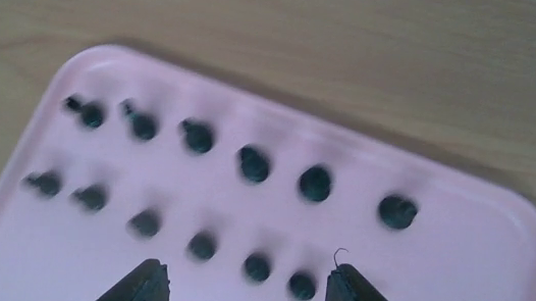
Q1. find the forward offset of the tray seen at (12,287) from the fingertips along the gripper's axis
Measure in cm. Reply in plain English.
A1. The fingertips would draw even with the tray seen at (12,287) after a forward move of 10.3 centimeters.

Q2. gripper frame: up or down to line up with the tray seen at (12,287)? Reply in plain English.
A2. In the end effector's frame, the vertical direction toward the tray seen at (12,287) is down.

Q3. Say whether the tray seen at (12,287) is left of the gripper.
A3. Yes

